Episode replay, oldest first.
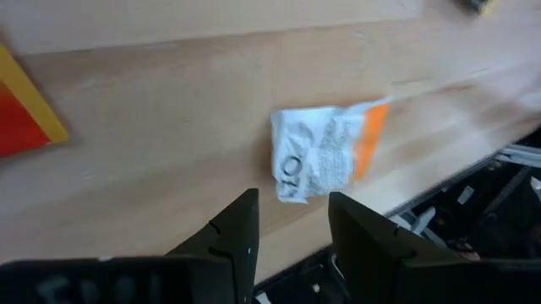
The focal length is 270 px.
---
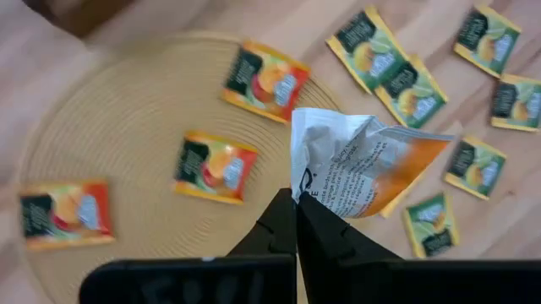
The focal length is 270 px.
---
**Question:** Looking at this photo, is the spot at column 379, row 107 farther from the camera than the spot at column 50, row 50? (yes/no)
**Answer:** yes

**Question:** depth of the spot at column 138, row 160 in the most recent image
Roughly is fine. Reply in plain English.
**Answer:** Approximately 27 cm.

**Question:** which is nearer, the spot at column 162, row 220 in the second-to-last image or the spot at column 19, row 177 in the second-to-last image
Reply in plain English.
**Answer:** the spot at column 19, row 177 in the second-to-last image

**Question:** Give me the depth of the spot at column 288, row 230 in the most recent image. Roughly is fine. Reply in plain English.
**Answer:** Estimated at 7 cm.

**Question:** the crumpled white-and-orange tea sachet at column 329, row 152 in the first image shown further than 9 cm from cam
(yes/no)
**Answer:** yes

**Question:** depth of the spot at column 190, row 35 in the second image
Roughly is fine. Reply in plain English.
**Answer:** About 27 cm from the camera.

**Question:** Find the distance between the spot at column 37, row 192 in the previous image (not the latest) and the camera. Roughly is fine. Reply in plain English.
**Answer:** That's 9 cm.

